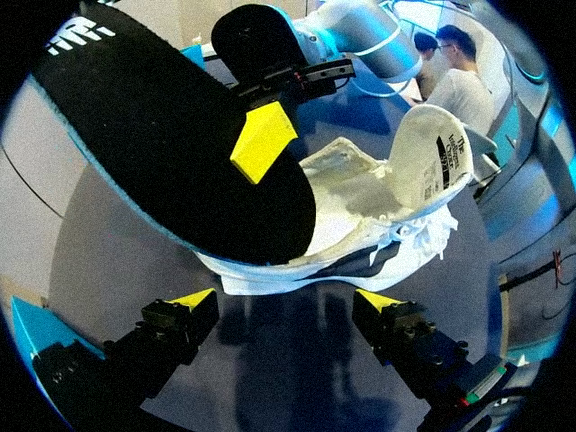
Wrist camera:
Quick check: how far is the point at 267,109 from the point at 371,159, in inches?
3.3 in
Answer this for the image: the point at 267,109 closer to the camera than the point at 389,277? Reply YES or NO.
YES
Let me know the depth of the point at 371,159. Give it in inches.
4.9 in
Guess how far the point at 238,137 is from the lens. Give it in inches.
3.3 in
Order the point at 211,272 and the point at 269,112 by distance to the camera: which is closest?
The point at 269,112
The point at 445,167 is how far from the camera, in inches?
3.0 in
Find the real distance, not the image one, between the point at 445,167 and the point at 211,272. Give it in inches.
8.9 in
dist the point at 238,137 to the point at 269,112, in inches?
0.8 in
